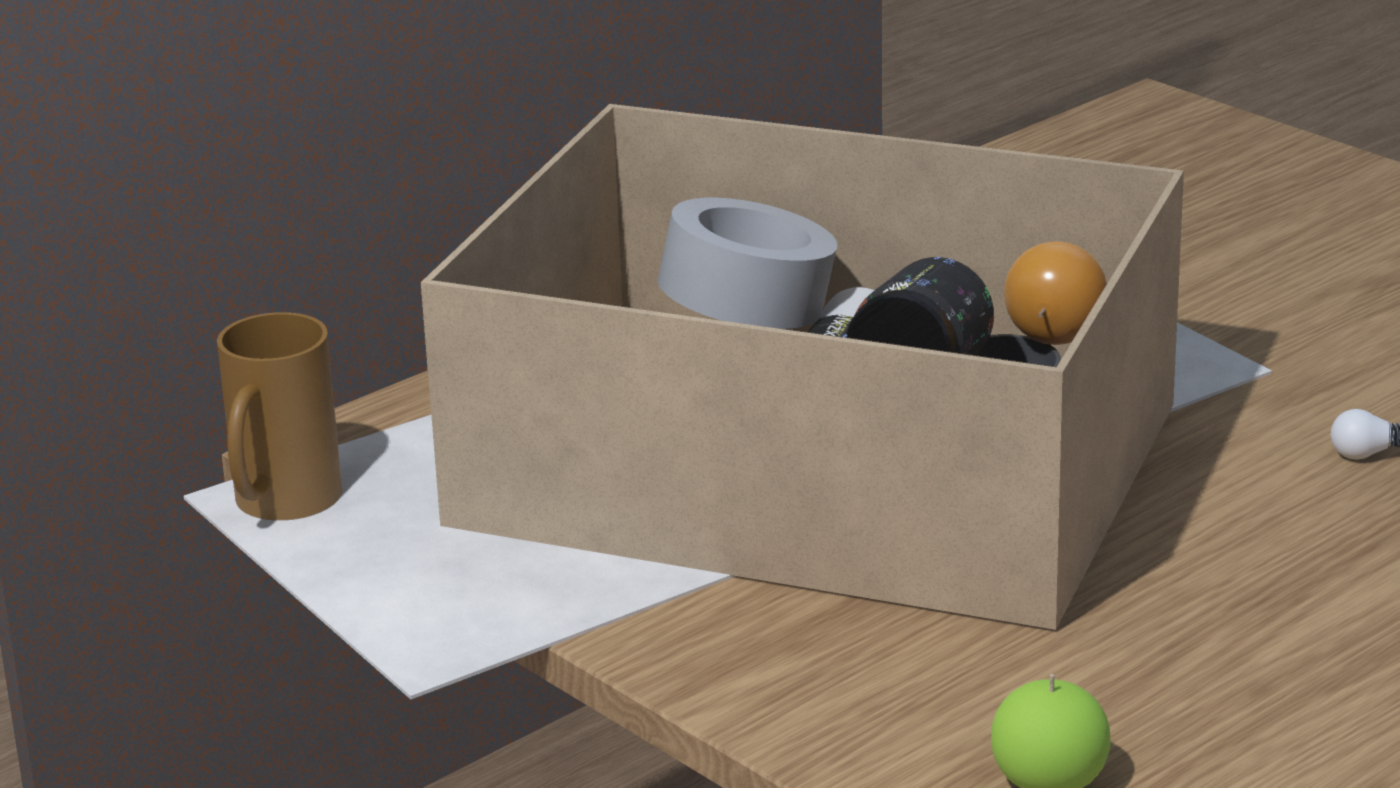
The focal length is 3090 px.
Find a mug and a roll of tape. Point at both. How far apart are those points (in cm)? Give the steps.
Mug: pixel (280, 415), depth ≈ 193.1 cm
Roll of tape: pixel (747, 262), depth ≈ 198.6 cm
Gap in the image plane ≈ 30.8 cm
Depth gap = 198.6 − 193.1 = 5.5 cm
Total distance = √(gap in the image plane² + depth gap²) = √(30.8² + 5.5²) = 31.3 cm
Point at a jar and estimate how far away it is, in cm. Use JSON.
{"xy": [928, 309], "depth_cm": 183.5}
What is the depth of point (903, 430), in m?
1.797
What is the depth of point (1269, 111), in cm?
410.0
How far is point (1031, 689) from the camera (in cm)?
166.3
